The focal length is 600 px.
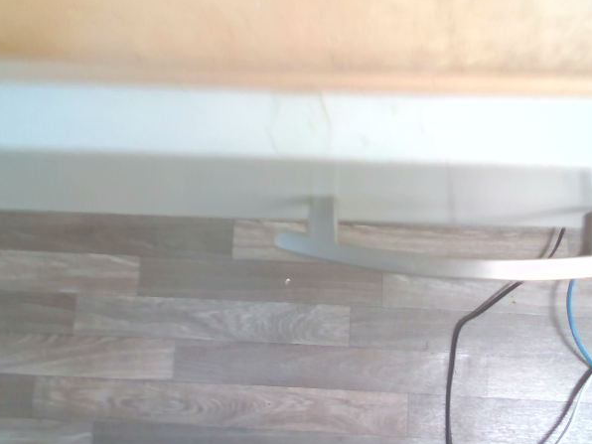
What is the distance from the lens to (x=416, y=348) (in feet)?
3.136

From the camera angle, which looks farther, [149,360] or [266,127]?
[149,360]

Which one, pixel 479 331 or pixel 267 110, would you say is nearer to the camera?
pixel 267 110

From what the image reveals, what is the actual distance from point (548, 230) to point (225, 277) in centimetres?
52.6

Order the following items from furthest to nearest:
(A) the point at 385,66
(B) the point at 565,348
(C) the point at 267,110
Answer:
(B) the point at 565,348 → (A) the point at 385,66 → (C) the point at 267,110

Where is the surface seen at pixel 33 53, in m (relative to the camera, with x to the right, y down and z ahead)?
(-0.123, -0.079, 0.284)

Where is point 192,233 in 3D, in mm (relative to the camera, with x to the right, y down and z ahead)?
(-170, 20, 991)

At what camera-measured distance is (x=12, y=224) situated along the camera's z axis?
1.005 metres

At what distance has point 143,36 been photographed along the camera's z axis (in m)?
0.283

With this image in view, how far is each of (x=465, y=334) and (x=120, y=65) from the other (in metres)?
0.798

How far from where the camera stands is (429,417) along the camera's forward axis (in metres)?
0.941

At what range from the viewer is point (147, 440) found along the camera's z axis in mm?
954

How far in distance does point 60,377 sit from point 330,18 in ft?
2.835

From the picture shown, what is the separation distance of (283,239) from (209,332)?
78.8 centimetres

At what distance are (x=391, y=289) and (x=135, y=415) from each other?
450mm

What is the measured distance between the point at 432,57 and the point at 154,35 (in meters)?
0.130

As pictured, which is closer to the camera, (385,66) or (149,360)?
(385,66)

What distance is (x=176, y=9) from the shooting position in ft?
0.928

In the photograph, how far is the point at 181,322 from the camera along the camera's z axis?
974 millimetres

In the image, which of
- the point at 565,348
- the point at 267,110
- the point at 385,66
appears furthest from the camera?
the point at 565,348

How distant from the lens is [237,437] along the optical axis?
949 mm

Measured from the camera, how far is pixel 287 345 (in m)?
0.964

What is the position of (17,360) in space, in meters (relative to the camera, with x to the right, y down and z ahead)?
(-0.444, 0.220, 0.978)
